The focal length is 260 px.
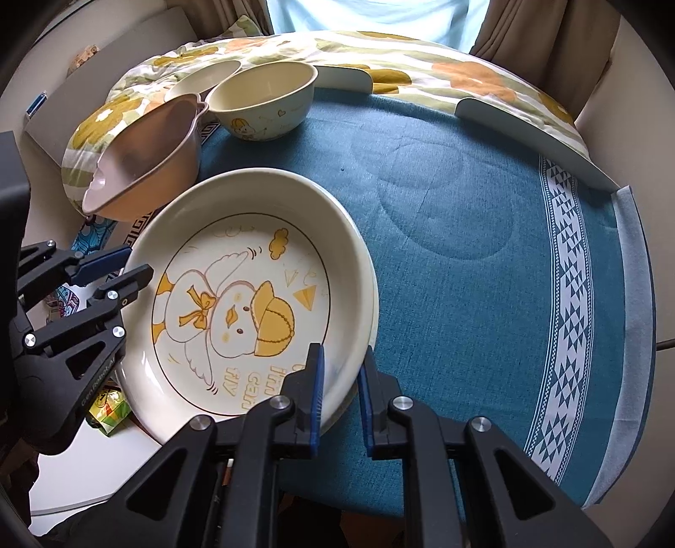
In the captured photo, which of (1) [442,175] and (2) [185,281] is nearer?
(2) [185,281]

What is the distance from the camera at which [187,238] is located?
0.164 meters

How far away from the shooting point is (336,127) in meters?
0.228

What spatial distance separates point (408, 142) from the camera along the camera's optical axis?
218mm

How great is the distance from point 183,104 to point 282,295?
0.254m

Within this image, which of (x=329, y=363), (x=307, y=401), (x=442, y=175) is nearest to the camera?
(x=307, y=401)

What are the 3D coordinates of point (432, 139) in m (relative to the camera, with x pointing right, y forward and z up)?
(0.096, 0.220, 0.150)

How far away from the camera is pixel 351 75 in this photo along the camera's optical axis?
0.228 meters

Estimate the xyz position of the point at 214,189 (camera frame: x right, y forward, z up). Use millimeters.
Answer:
(-84, 154, 67)

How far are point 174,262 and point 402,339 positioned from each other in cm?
16.9

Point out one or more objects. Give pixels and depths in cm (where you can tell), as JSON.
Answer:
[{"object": "floral quilt", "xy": [380, 55]}, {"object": "snack packet", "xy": [110, 411]}, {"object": "blue tablecloth", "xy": [485, 253], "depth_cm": 17.7}]

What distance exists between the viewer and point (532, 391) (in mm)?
141

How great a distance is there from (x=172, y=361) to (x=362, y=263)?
144mm

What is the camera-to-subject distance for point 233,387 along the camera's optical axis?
0.460 ft

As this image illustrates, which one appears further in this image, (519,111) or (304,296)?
(519,111)

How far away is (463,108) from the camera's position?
0.216 meters

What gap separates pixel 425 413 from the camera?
0.233 feet
